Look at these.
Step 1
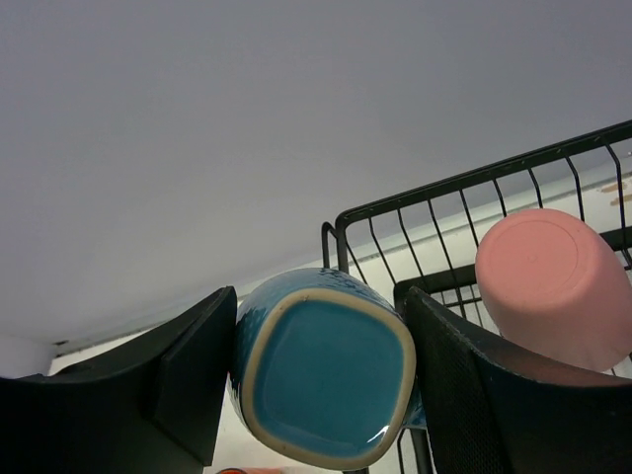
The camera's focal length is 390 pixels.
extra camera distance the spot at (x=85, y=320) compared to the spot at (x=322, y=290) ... 63 cm
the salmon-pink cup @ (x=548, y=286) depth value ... 17 cm
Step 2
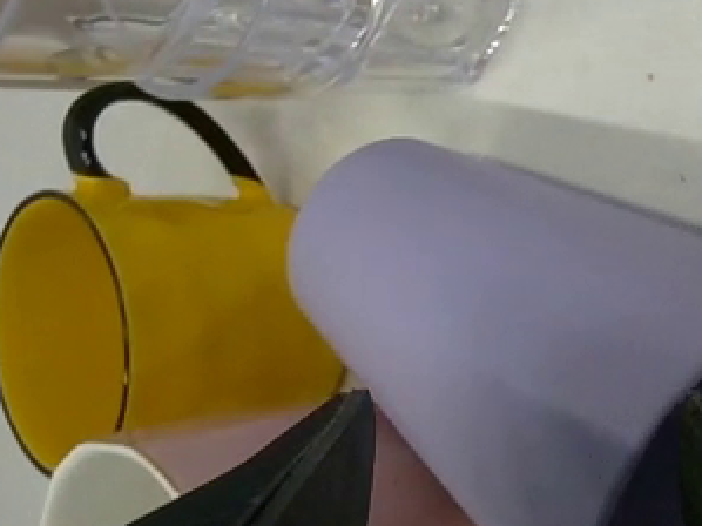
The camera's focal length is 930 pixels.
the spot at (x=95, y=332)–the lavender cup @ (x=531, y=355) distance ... 20 cm
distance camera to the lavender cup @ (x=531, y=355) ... 17 cm
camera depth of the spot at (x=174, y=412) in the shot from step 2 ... 27 cm
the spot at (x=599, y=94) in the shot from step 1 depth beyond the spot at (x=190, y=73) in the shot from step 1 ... 6 cm
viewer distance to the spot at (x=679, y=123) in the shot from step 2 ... 22 cm
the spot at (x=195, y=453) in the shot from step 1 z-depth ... 10 cm
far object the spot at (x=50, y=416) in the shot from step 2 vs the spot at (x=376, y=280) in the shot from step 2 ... the spot at (x=50, y=416) in the shot from step 2
